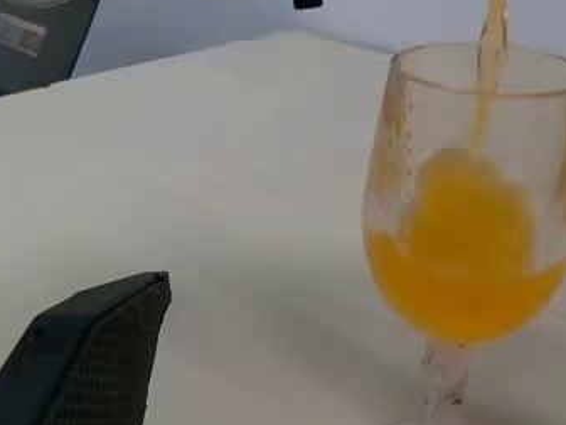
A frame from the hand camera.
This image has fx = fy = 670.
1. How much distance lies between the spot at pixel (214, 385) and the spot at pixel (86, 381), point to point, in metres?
0.265 metres
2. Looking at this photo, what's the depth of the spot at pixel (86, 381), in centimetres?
7.4 centimetres
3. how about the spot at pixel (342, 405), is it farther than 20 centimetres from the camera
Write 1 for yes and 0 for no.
1
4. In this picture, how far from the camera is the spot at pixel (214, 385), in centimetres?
32.9 centimetres
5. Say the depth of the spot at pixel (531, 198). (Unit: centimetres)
18.7 centimetres
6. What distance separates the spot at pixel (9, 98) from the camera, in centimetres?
75.1 centimetres
